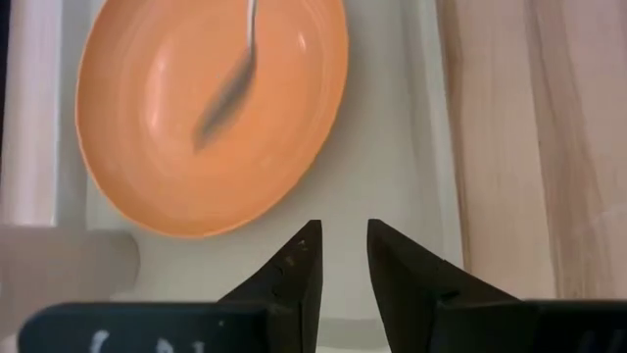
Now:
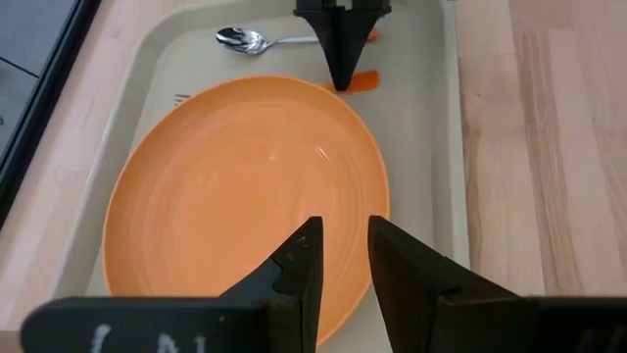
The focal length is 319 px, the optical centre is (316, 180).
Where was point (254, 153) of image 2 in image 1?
[210, 25]
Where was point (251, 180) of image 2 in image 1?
[212, 56]
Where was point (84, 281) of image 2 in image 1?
[82, 189]
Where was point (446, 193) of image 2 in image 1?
[415, 13]
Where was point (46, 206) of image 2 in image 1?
[31, 131]
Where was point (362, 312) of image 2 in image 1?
[341, 161]
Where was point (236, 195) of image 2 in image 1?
[200, 74]
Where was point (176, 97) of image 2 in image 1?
out of view
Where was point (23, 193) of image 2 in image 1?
[6, 124]
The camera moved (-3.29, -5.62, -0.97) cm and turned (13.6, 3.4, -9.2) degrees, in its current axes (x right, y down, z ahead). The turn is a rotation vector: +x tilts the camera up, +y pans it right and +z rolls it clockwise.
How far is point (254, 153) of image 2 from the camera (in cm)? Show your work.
Same point in image 1: (210, 25)
Lens distortion: small
Corrected for the turn = (210, 25) rotated by (-13.6, -3.4, 9.2) degrees = (217, 93)
Shift in y = 93 - 153 = -60 px
Pixels from centre = 93 - 180 = -87 px
Depth = (focal length · move down - pixels from centre · move ahead) / shift = (319 · (-5.62) - (-87) · (-0.97)) / (-60) = (-1792.78 - 84.39) / (-60) = -1877.17 / (-60) = 31.3 cm
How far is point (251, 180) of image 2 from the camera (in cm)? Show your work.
Same point in image 1: (212, 56)
Lens distortion: small
Corrected for the turn = (212, 56) rotated by (-13.6, -3.4, 9.2) degrees = (213, 120)
Shift in y = 120 - 180 = -60 px
Pixels from centre = 120 - 180 = -60 px
Depth = (focal length · move down - pixels from centre · move ahead) / shift = (319 · (-5.62) - (-60) · (-0.97)) / (-60) = (-1792.78 - 58.2) / (-60) = -1850.98 / (-60) = 30.8 cm
